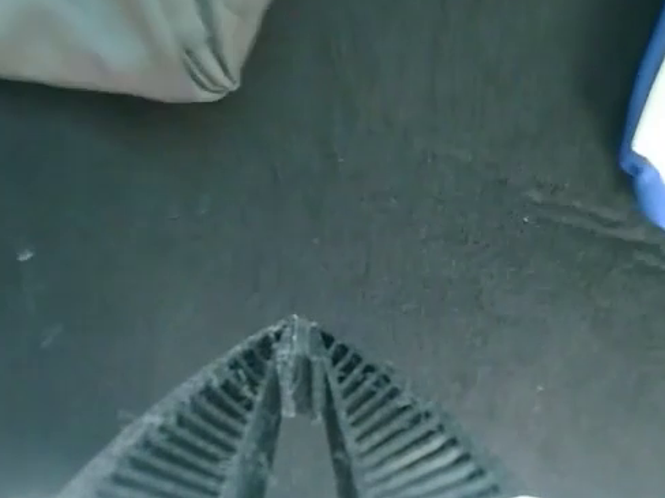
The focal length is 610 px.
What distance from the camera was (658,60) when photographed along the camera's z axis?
8.96 inches

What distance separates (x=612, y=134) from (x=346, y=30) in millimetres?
115

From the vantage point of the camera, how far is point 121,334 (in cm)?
24.3

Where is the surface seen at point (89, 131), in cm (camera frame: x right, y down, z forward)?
(-9.3, -4.5, 23.9)

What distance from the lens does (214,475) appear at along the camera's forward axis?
0.09m

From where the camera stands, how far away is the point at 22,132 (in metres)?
0.24

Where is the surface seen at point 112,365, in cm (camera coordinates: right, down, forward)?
(-8.5, 4.5, 24.3)

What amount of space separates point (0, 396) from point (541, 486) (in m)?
0.22

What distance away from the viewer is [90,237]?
0.24m

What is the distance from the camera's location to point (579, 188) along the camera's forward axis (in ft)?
0.81

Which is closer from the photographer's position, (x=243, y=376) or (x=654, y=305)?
(x=243, y=376)

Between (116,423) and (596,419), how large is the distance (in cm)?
19.3

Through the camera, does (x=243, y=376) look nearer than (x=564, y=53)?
Yes

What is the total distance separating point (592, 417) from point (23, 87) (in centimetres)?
25.9

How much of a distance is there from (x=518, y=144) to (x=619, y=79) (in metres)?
0.05

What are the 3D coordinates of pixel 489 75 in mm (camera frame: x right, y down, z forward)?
(63, -69, 244)

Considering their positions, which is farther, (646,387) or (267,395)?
(646,387)

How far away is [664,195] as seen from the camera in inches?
9.01

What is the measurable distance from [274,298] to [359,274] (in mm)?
35

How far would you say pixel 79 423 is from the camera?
0.797ft

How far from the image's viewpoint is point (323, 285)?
24.5 centimetres
